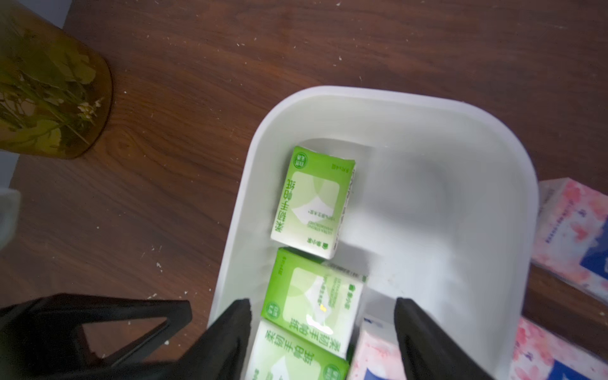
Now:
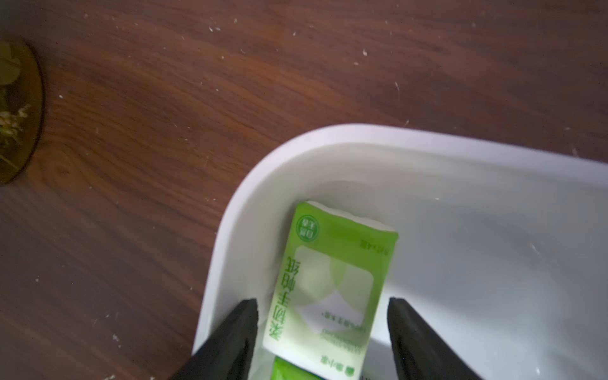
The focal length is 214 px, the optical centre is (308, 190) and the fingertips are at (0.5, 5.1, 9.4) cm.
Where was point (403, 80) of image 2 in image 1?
[364, 75]
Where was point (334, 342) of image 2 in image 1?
[316, 228]
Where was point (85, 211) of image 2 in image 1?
[139, 173]
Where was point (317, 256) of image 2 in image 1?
[305, 176]
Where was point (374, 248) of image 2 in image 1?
[340, 168]
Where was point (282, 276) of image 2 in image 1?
[284, 192]
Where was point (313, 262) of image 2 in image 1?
[303, 180]
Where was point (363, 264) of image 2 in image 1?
[333, 178]
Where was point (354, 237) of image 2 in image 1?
[328, 163]
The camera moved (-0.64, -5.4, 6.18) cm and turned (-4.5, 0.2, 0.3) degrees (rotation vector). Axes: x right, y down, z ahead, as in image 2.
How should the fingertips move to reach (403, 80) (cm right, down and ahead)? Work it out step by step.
Same point in image 1: (364, 75)
Lens distortion: small
With the camera's turn undone = (364, 75) rotated by (4.5, -0.2, -0.3) degrees = (365, 52)
Shift in x = 365 - 403 = -38 px
Pixels from centre = 365 - 308 = 57 px
Depth = (focal length * move right - pixels from centre * move ahead) / shift = (214 * (-0.64) - 57 * 6.18) / (-38) = (-136.96 - 352.26) / (-38) = -489.22 / (-38) = 12.9 cm
Right of the camera ~ 5.7 cm
Down from the camera ~ -6.2 cm
Offset = (right, down, depth) - fingertips = (5.7, -6.2, 12.9) - (0.5, 5.1, 9.4) = (5.2, -11.3, 3.5) cm
Between the fingers? no
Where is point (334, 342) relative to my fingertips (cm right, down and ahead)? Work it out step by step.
Same point in image 1: (316, 228)
Lens distortion: small
With the camera's turn undone = (316, 228) rotated by (4.5, -0.2, -0.3) degrees = (315, 211)
Shift in y = 211 - 342 = -131 px
Pixels from centre = 211 - 190 = 21 px
Depth = (focal length * move down - pixels from centre * move ahead) / shift = (214 * (-5.4) - 21 * 6.18) / (-131) = (-1155.6 - 129.78) / (-131) = -1285.38 / (-131) = 9.8 cm
Right of the camera ~ 1.2 cm
Down from the camera ~ 6.5 cm
Offset = (right, down, depth) - fingertips = (1.2, 6.5, 9.8) - (0.5, 5.1, 9.4) = (0.7, 1.4, 0.4) cm
Between the fingers? maybe
